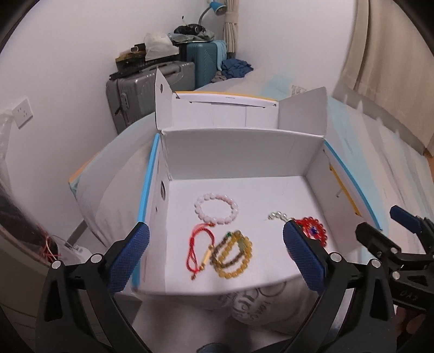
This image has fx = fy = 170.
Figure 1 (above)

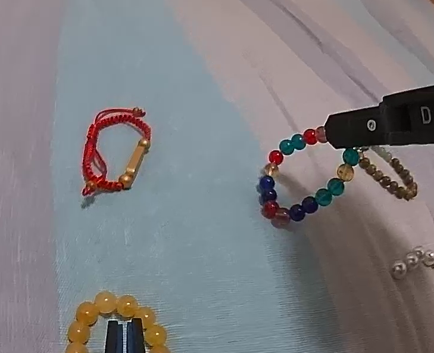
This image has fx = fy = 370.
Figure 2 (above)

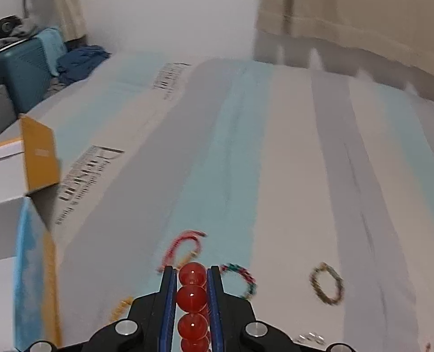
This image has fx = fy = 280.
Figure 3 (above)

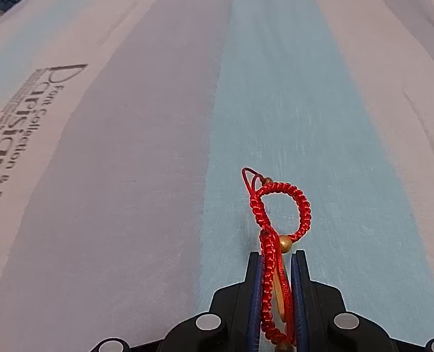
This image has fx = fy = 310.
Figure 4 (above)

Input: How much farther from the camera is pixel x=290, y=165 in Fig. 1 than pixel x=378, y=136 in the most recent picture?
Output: 10.6 centimeters
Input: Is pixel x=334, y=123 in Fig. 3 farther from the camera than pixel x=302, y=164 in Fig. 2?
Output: Yes
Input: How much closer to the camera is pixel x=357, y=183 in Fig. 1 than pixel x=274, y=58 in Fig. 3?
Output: 89.8 centimeters
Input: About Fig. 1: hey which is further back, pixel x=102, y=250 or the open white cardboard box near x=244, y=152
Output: Pixel x=102, y=250
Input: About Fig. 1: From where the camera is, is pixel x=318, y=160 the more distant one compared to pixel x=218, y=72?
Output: No
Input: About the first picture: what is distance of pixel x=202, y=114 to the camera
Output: 46.7 centimeters
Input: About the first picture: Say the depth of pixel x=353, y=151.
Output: 51.8 centimeters
